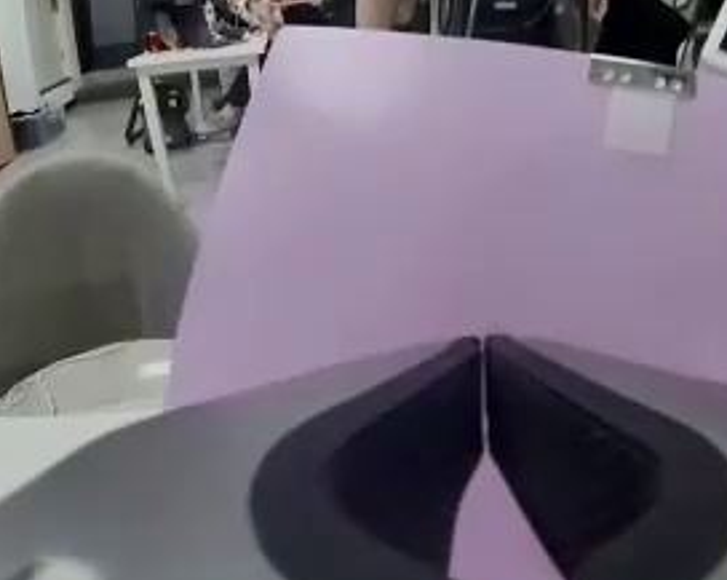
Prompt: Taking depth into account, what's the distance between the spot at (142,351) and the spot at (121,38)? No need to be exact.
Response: Best guess: 533 centimetres.

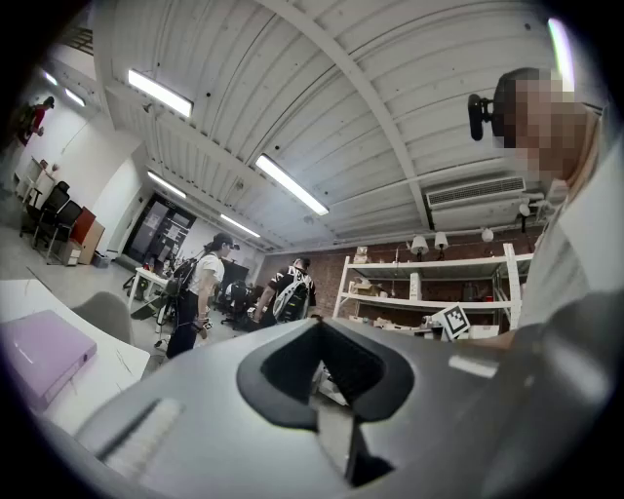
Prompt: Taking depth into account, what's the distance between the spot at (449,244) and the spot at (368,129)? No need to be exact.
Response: Best guess: 198 centimetres.

